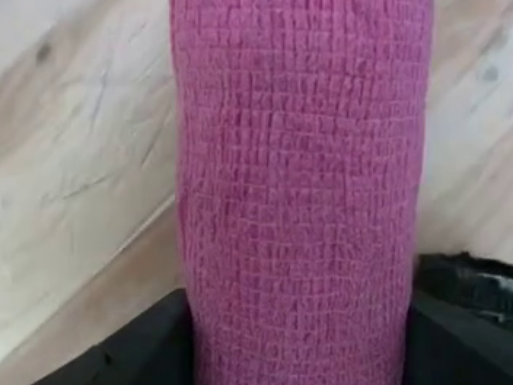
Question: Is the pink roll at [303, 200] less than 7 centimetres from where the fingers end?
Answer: yes

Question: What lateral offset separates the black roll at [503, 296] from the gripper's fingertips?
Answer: I'd say 1.8 inches right.

